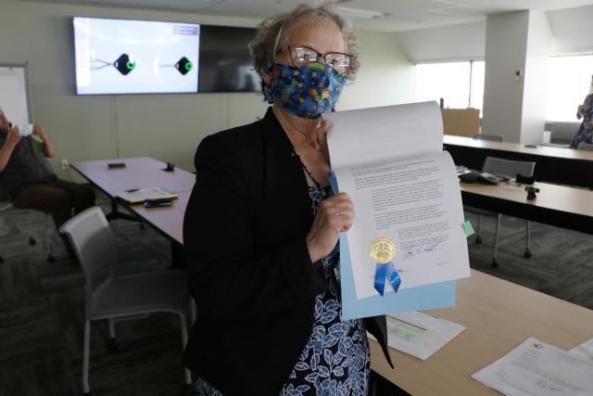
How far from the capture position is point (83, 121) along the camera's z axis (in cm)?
719

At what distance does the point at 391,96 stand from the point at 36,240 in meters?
7.92

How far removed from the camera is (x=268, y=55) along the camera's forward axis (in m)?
1.09

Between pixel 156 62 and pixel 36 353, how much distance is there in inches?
217

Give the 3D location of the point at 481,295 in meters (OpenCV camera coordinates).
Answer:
(0.63, 0.33, 1.65)

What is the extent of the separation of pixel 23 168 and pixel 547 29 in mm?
7833

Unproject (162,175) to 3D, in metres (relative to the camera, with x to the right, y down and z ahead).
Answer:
(-1.14, -0.19, 4.09)

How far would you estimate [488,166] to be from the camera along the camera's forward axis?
4.50 metres

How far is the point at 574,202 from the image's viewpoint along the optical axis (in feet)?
10.2

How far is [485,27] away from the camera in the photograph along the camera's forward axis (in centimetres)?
846

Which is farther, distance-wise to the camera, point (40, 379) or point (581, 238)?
point (581, 238)

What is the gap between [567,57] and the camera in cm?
848

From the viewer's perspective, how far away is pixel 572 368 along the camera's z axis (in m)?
1.19

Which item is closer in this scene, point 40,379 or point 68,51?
point 40,379

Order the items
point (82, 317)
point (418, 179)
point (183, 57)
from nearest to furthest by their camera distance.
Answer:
point (418, 179) → point (82, 317) → point (183, 57)

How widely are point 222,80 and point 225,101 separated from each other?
42 centimetres

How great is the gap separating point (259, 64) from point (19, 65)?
6.54 m

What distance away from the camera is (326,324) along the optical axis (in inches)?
41.0

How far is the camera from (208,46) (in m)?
7.86

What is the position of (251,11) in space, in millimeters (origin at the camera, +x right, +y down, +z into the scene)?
(-715, -2961, 7637)

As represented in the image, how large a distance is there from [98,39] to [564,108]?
7.87 meters

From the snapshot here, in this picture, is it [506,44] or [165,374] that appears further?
[506,44]

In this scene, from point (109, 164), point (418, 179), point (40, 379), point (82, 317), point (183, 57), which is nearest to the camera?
point (418, 179)
